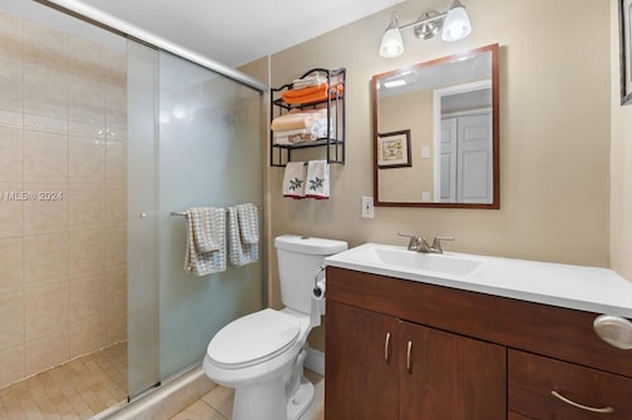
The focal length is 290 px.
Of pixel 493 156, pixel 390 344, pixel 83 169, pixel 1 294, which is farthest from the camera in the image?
pixel 83 169

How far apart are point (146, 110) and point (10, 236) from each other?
114 cm

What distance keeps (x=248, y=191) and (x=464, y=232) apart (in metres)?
1.34

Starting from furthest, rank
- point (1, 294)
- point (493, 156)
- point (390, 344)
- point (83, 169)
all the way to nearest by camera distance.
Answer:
point (83, 169)
point (1, 294)
point (493, 156)
point (390, 344)

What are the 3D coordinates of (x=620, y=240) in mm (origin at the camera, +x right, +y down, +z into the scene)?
(1083, 103, 1104)

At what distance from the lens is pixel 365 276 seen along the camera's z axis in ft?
3.92

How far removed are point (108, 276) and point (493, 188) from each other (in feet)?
8.11

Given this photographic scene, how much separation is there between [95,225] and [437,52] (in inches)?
94.3

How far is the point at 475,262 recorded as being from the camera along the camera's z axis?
51.5 inches

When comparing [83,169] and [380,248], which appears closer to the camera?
[380,248]

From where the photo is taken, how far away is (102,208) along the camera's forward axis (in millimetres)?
2021

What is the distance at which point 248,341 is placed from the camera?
139 cm

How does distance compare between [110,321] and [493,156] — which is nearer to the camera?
[493,156]

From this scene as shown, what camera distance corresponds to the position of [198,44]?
6.34ft

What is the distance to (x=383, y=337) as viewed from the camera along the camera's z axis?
117 centimetres

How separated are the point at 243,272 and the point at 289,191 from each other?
673 mm

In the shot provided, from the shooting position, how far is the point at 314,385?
5.96 feet

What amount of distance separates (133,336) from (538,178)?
2034mm

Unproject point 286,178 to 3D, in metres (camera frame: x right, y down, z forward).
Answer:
(-0.20, -0.21, 1.90)

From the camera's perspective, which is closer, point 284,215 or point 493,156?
point 493,156

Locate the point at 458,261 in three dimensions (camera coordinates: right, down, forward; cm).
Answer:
(63, 23, 136)

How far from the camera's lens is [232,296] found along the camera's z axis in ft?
6.47

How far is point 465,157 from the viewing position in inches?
56.1
